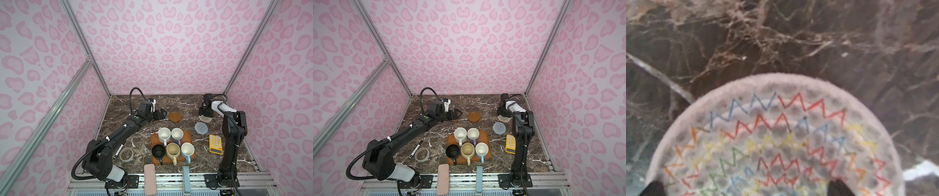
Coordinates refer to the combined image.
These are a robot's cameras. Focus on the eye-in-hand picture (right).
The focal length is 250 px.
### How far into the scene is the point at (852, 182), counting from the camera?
The depth is 0.112 meters.

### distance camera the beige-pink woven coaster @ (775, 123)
Somewhere near 0.099 meters.

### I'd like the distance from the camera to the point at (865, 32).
Depth: 0.101 meters.

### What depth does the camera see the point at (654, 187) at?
0.087 meters, roughly.

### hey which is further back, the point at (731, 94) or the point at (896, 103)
The point at (896, 103) is further away.

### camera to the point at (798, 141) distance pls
It's about 0.103 meters away.

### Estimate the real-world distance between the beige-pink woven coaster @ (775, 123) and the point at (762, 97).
I get 0.011 meters.

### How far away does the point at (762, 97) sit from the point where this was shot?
Its depth is about 0.094 meters.

